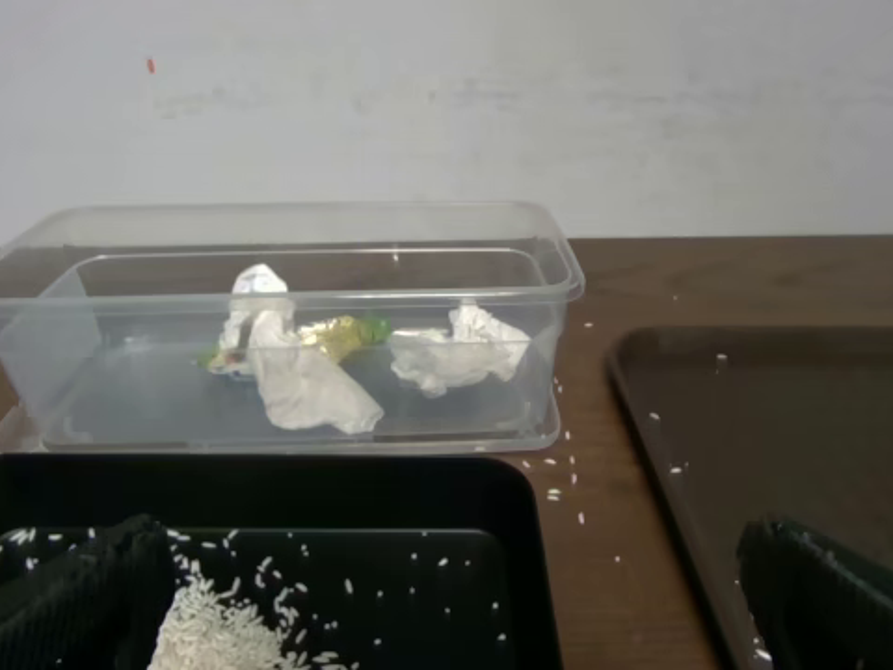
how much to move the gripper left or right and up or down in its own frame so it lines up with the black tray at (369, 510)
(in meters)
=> Go 0.041m to the left and 0.135m down.
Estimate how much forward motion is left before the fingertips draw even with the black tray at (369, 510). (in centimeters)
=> I'd say 15.8cm.
